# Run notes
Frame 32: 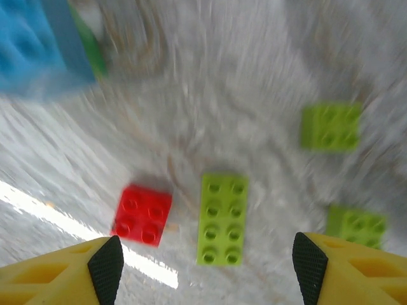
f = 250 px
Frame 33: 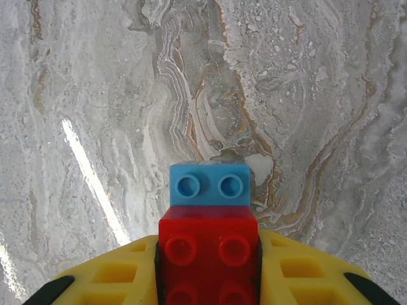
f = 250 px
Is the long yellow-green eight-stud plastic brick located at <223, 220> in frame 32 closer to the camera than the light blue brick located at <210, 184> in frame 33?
no

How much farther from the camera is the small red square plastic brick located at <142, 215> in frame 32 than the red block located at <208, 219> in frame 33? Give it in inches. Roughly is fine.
3

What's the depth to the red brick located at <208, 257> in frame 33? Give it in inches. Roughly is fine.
3

